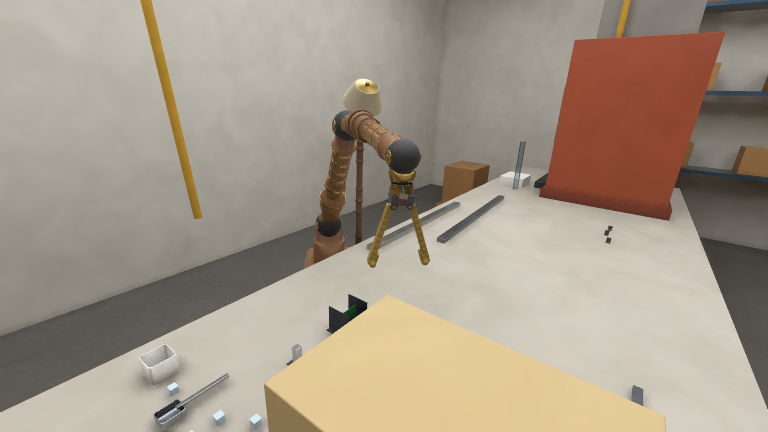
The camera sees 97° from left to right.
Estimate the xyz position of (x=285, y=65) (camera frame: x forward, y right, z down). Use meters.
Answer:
(3.611, -1.045, -1.597)

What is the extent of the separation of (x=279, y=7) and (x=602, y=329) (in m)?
3.788

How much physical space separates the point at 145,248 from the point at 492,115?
5283 mm

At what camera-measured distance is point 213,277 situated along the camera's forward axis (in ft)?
10.312

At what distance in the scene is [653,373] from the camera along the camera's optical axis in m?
1.065

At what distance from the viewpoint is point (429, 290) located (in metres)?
1.476

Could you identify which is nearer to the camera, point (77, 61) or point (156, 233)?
point (77, 61)

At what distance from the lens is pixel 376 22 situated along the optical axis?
4.578 metres

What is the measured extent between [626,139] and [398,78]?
137.43 inches

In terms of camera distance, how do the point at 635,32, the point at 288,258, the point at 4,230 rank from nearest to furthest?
the point at 4,230, the point at 635,32, the point at 288,258

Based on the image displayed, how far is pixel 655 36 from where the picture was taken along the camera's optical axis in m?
2.328

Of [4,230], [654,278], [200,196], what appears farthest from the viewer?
[200,196]

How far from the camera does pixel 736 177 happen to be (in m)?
3.913

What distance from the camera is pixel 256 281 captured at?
3105 millimetres

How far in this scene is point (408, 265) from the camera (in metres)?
1.688

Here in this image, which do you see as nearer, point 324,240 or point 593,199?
point 324,240

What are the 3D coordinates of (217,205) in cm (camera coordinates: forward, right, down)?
(335.2, -164.1, -10.3)

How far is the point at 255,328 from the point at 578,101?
2.800m

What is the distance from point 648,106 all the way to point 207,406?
310.1 cm

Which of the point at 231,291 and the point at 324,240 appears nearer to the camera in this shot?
the point at 324,240

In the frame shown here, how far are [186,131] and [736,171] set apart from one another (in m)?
5.958

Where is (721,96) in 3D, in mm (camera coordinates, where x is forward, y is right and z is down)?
(4172, 4139, -1466)

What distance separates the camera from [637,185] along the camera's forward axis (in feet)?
8.501
